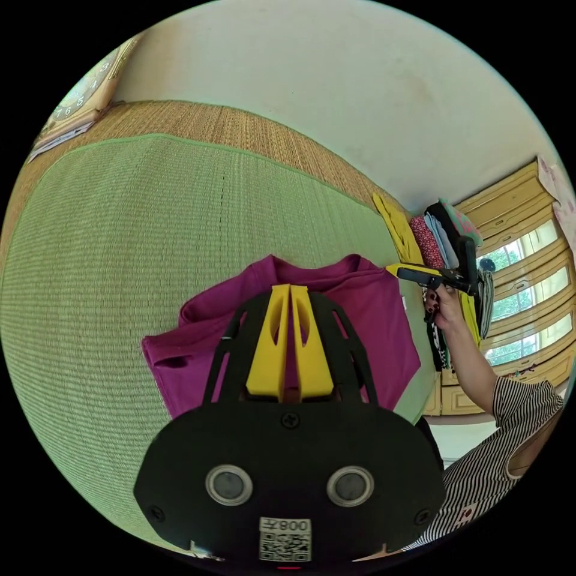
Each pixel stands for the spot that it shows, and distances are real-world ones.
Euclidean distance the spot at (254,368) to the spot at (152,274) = 7.1 inches
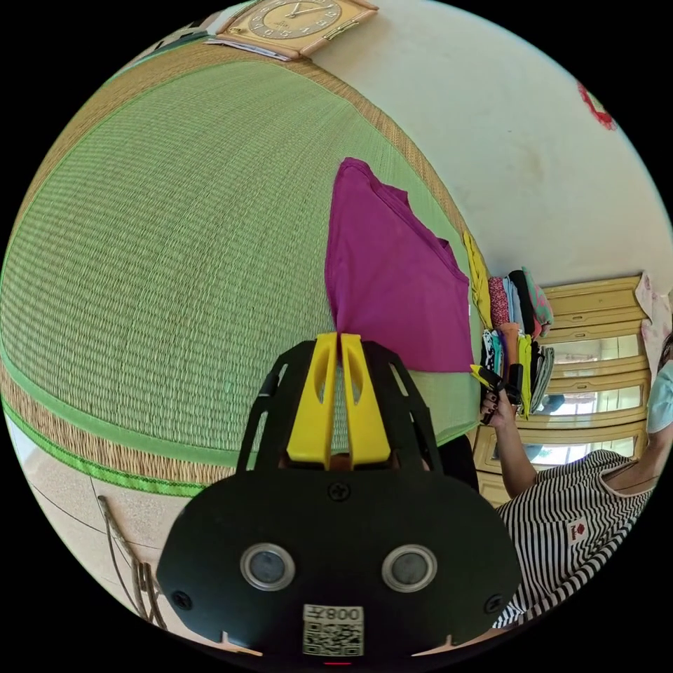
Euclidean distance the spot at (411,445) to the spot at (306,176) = 13.2 inches
